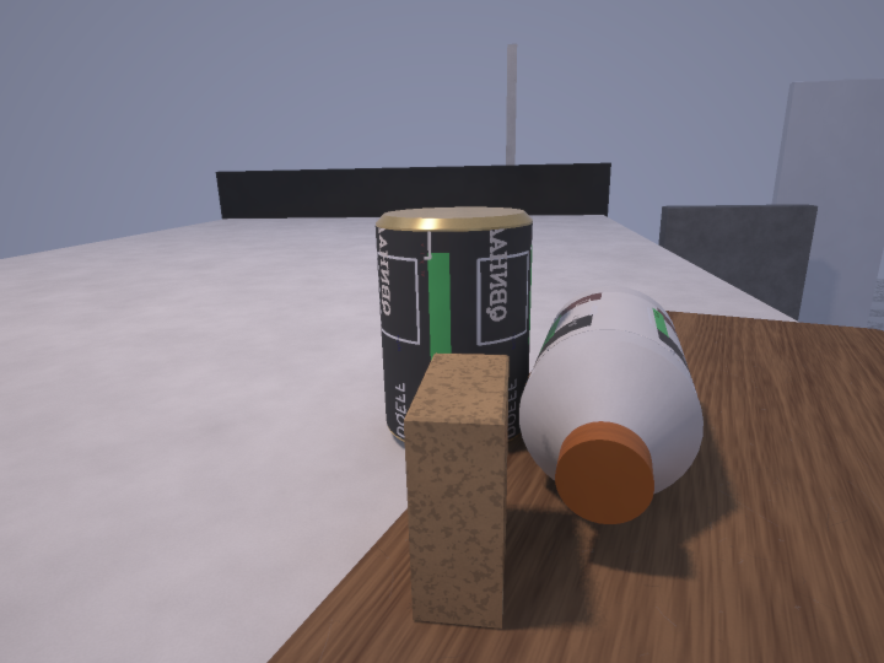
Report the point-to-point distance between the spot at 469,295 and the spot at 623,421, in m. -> 0.083 m
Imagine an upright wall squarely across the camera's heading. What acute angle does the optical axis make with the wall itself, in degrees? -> 73 deg
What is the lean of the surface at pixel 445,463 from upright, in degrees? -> 0 deg
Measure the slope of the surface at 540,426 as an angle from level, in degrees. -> 86 deg
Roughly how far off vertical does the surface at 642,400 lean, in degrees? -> 43 deg
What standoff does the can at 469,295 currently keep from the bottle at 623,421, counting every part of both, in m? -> 0.004 m
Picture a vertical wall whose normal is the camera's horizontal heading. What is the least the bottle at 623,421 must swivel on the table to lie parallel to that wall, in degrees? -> 72 deg
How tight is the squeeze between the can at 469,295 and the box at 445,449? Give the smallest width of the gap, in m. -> 0.041 m
